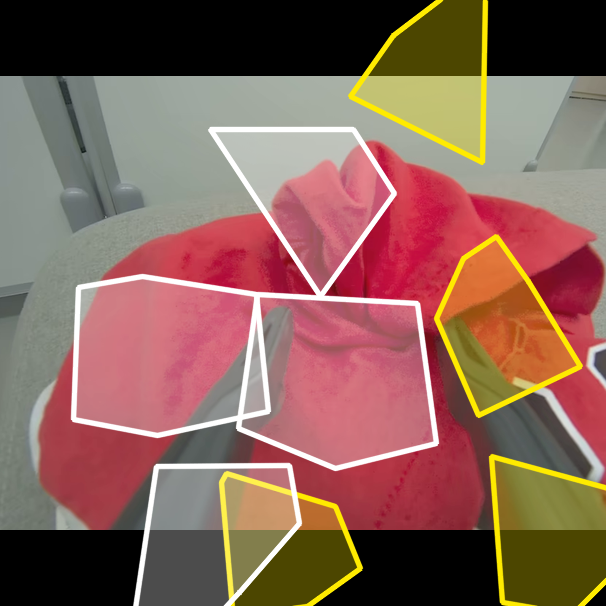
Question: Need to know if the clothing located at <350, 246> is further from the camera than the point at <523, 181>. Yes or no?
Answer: no

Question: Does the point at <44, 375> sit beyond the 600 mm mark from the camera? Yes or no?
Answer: no

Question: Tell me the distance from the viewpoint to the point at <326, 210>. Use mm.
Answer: around 112 mm

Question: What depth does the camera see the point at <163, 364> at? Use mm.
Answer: around 120 mm

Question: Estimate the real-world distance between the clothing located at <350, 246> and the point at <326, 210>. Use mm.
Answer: around 14 mm

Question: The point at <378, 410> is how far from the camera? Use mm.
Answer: around 110 mm

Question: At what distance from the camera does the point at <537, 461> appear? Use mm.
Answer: around 58 mm

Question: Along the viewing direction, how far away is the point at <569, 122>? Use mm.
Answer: around 2236 mm

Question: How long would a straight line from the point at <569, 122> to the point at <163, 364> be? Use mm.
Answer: around 3148 mm

